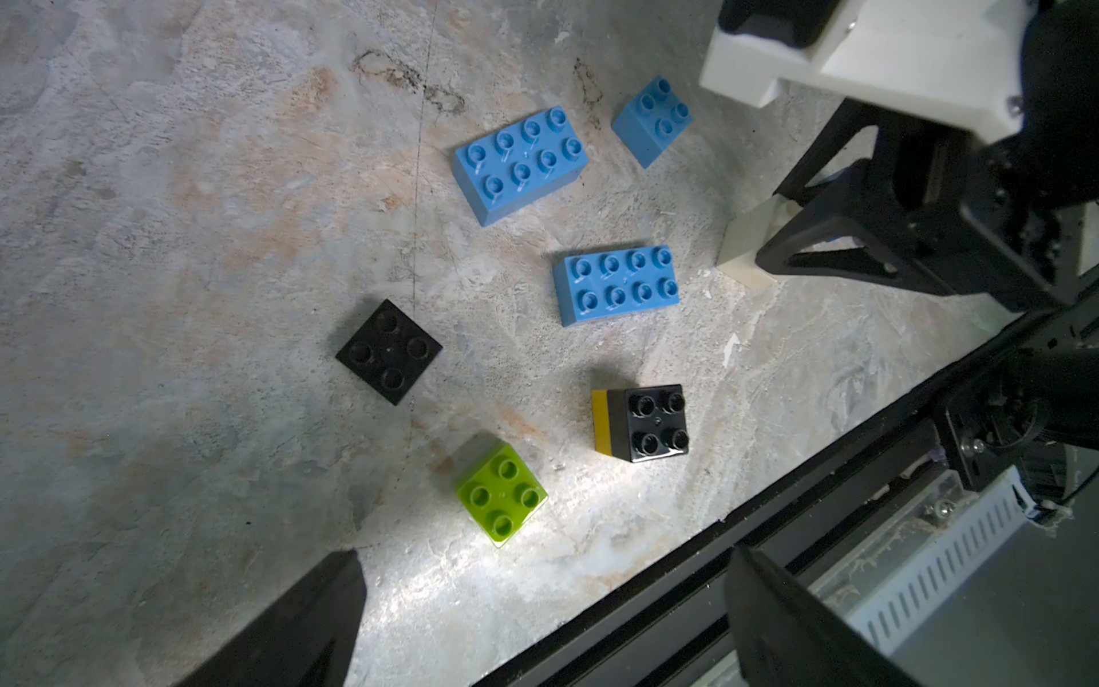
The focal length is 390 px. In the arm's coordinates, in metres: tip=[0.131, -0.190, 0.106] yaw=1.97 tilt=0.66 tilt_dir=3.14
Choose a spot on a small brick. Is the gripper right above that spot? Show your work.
Small brick: at (502, 496)
Spot straight below the gripper: (491, 495)
Offset right in the image ≈ 0.006 m
Offset up in the image ≈ -0.001 m
Image right, in the arm's axes = (cos(yaw), sin(yaw)) = (cos(1.97), sin(1.97)) = (-0.389, 0.921)
Image up, in the arm's axes = (-sin(yaw), cos(yaw)) = (-0.921, -0.389)
Move = offset right × image right + offset up × image up = 0.006 × (-0.389, 0.921) + (-0.001) × (-0.921, -0.389) = (-0.001, 0.006) m
New position = tip + move = (0.131, -0.190) + (-0.001, 0.006) = (0.130, -0.184) m
Distance to move = √((-0.001)² + 0.006²) = 0.006 m
Lined up (within 0.02 m)? 0.006 < 0.02, so yes
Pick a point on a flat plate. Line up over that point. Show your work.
Flat plate: at (390, 352)
Spot straight below the gripper: (491, 495)
Offset right in the image ≈ -0.044 m
Offset up in the image ≈ 0.058 m
Image right, in the arm's axes = (cos(yaw), sin(yaw)) = (cos(1.97), sin(1.97)) = (-0.389, 0.921)
Image up, in the arm's axes = (-sin(yaw), cos(yaw)) = (-0.921, -0.389)
Move = offset right × image right + offset up × image up = -0.044 × (-0.389, 0.921) + 0.058 × (-0.921, -0.389) = (-0.036, -0.063) m
New position = tip + move = (0.131, -0.190) + (-0.036, -0.063) = (0.095, -0.253) m
Distance to move = √((-0.036)² + (-0.063)²) = 0.073 m
Already lined up (within 0.02 m)? 0.073 ≥ 0.02, so no
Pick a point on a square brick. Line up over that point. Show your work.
Square brick: at (651, 122)
Spot straight below the gripper: (491, 495)
Offset right in the image ≈ 0.089 m
Offset up in the image ≈ 0.186 m
Image right, in the arm's axes = (cos(yaw), sin(yaw)) = (cos(1.97), sin(1.97)) = (-0.389, 0.921)
Image up, in the arm's axes = (-sin(yaw), cos(yaw)) = (-0.921, -0.389)
Move = offset right × image right + offset up × image up = 0.089 × (-0.389, 0.921) + 0.186 × (-0.921, -0.389) = (-0.206, 0.010) m
New position = tip + move = (0.131, -0.190) + (-0.206, 0.010) = (-0.075, -0.180) m
Distance to move = √((-0.206)² + 0.010²) = 0.206 m
Already lined up (within 0.02 m)? 0.206 ≥ 0.02, so no
